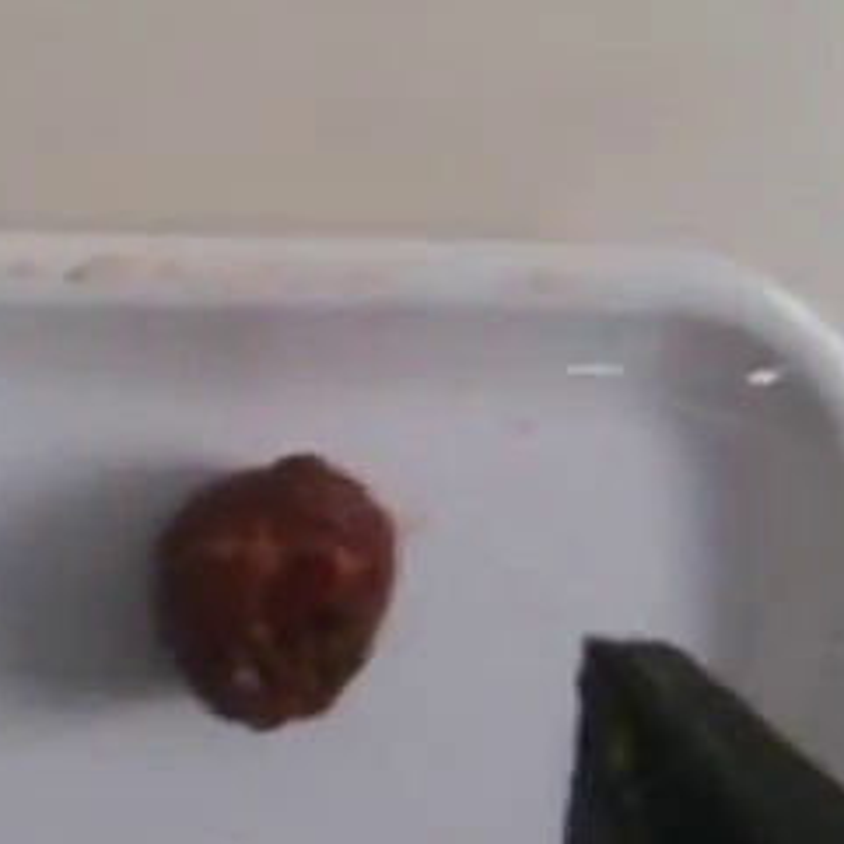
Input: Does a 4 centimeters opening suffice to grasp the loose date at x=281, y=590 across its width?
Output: yes
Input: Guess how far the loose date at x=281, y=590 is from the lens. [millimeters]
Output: around 163 millimeters
